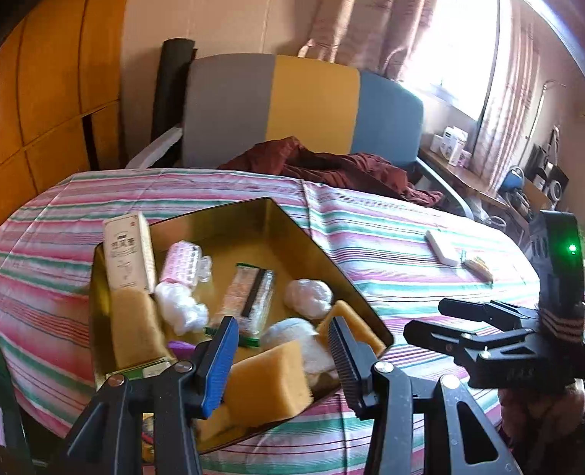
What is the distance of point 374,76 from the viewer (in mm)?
855

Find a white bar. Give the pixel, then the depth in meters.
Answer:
[443, 248], 0.420 meters

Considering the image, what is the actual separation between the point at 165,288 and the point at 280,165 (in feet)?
1.598

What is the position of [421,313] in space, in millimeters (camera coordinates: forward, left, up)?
(296, -192, -107)

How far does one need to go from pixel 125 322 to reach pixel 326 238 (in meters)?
0.327

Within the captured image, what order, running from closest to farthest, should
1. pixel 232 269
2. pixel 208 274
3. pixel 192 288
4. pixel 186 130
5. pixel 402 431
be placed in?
pixel 402 431
pixel 192 288
pixel 208 274
pixel 232 269
pixel 186 130

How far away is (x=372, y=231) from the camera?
43.3 cm

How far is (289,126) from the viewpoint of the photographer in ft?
3.041

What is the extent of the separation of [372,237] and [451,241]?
25.2 cm

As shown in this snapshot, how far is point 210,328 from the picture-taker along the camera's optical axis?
0.220m

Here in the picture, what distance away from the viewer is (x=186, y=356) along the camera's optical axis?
17.3cm

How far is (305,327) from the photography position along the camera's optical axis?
20.6 centimetres

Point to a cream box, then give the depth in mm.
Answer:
(125, 255), 210 mm

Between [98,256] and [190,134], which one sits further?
[190,134]

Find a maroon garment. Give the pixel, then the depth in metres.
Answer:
(326, 164), 0.659 metres

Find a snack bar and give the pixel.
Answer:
[249,293]

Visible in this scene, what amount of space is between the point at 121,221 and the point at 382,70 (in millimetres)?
1280

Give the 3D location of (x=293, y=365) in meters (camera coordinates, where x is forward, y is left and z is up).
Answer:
(0.152, -0.001, -0.092)

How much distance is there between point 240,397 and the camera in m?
0.146

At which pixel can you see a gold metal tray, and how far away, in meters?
(304, 238), 0.307 meters

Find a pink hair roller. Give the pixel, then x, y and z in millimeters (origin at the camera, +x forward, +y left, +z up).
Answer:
(181, 259), at (265, 135, -25)

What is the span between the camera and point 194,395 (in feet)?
0.195

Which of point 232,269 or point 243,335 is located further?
point 232,269
